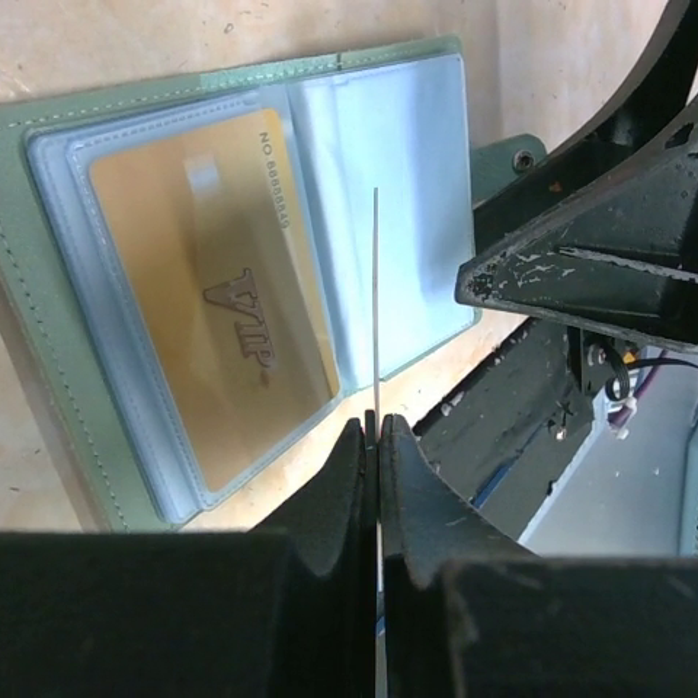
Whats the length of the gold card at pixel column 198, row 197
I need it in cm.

About 8.4 cm.

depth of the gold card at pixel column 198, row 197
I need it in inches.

About 5.7 in.

